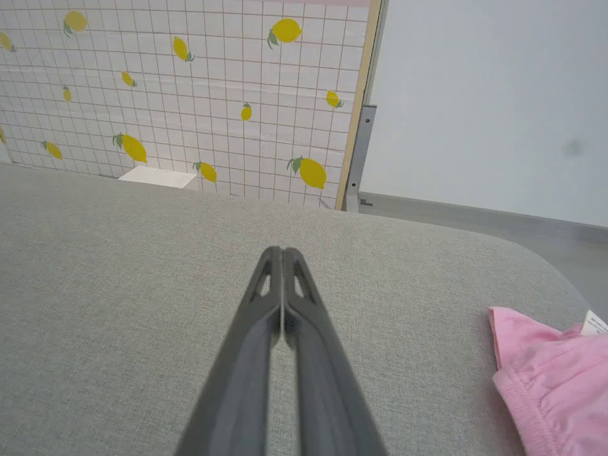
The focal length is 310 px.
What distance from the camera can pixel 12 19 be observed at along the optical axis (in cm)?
70.5

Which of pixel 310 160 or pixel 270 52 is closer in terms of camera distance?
pixel 270 52

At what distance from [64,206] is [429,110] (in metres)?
0.860

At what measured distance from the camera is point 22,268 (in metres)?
0.258

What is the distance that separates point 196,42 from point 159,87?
0.152m

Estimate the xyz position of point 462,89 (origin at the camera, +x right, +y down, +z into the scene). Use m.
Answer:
(0.402, -0.352, 0.835)

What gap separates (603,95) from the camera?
2.648ft

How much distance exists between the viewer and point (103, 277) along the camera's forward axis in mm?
261

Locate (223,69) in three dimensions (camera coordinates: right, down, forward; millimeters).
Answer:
(-190, -374, 721)

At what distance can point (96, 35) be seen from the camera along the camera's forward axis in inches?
27.93

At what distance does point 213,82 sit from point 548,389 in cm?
79.1

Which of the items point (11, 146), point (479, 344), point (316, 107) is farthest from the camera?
point (11, 146)

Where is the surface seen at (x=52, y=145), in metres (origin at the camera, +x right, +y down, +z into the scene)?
(-0.793, -0.260, 0.901)

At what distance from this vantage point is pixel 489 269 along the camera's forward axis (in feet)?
1.183

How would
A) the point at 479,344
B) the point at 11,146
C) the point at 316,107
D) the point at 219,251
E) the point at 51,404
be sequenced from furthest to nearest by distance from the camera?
1. the point at 11,146
2. the point at 316,107
3. the point at 219,251
4. the point at 479,344
5. the point at 51,404

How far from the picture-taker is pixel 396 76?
32.89 inches

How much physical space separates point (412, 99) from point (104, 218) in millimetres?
805

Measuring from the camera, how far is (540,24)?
29.35 inches

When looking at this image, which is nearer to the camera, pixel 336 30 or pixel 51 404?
pixel 51 404

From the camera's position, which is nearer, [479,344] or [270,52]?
[479,344]

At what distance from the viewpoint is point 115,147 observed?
87.3cm

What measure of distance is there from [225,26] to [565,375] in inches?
30.97

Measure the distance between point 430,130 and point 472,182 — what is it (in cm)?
20.8
